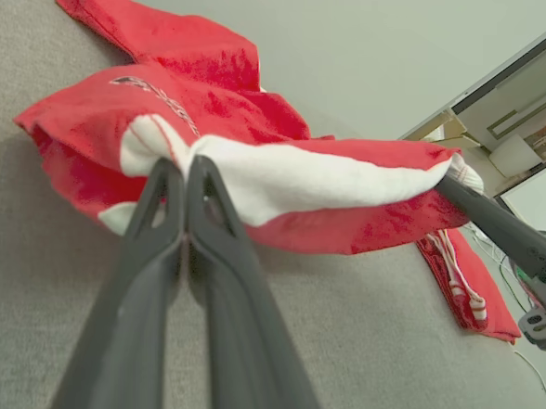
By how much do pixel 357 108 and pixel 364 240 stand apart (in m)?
0.92

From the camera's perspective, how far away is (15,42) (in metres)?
0.23

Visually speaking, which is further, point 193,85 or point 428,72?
point 428,72

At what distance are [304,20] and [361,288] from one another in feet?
2.08

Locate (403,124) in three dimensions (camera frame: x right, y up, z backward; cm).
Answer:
(34.7, 22.2, -132.0)

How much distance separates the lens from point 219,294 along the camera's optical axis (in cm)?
7.6

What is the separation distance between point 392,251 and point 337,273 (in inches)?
5.61

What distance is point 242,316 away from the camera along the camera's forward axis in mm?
72

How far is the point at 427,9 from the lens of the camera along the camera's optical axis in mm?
975

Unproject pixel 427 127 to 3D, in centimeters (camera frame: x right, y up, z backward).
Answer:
(44.5, 23.3, -144.3)

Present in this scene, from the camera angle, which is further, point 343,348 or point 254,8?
point 254,8

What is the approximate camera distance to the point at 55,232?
192 millimetres

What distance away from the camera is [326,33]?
0.92m

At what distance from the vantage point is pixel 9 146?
193mm

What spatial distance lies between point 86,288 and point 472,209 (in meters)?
0.24

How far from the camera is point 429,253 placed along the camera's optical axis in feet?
1.88

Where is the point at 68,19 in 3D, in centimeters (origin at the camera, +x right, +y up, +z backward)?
(-14.3, 13.2, -29.0)

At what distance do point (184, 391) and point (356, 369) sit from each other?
155 millimetres

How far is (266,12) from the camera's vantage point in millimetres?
820

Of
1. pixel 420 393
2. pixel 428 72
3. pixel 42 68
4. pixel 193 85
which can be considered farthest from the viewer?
pixel 428 72

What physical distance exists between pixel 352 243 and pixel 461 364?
0.808 ft

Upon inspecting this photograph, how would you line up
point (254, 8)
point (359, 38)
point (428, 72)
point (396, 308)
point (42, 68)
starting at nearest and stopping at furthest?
1. point (42, 68)
2. point (396, 308)
3. point (254, 8)
4. point (359, 38)
5. point (428, 72)
